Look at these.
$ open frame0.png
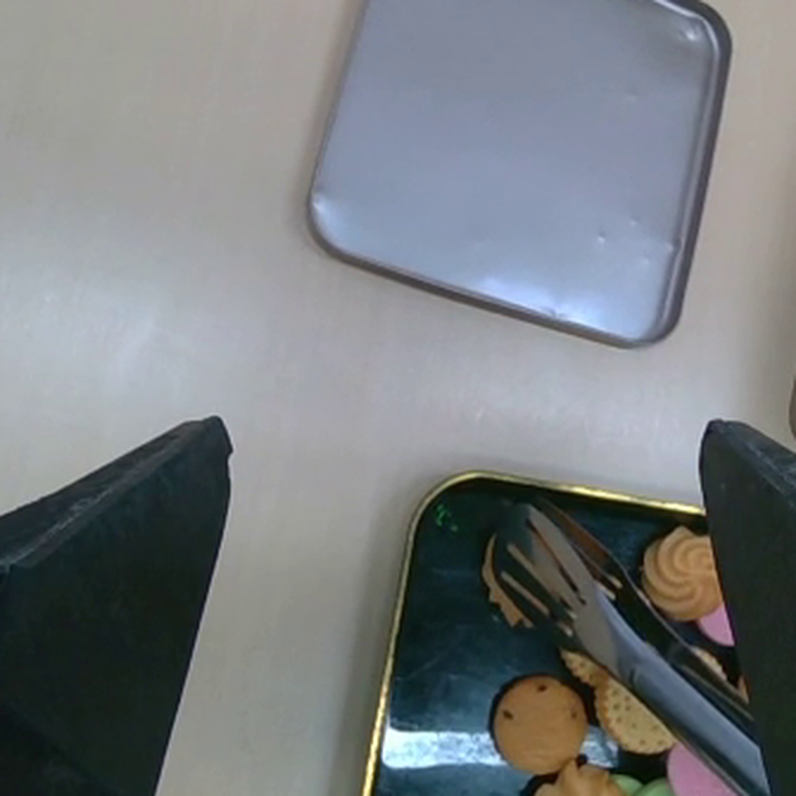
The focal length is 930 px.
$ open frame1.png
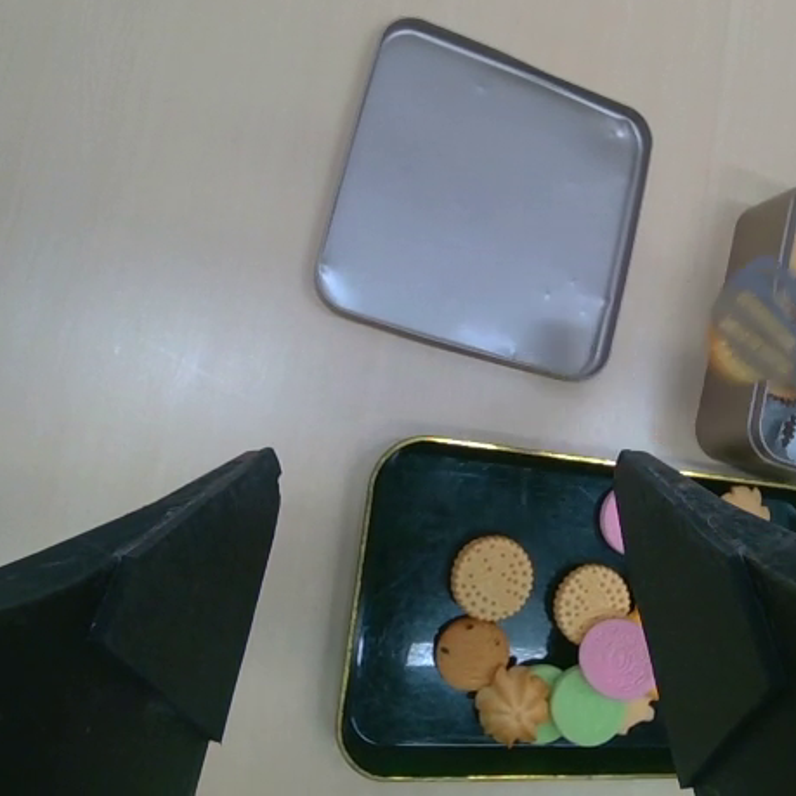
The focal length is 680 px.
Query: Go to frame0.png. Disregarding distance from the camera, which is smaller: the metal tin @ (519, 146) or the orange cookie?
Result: the orange cookie
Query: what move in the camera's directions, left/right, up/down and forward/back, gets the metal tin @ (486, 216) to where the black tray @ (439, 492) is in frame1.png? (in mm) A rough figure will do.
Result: left by 27mm, down by 165mm and back by 21mm
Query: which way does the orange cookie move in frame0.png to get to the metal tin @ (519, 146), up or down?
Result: up
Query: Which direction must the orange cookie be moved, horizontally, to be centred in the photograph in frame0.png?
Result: left
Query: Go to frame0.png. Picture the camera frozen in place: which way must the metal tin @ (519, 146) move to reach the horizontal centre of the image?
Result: left
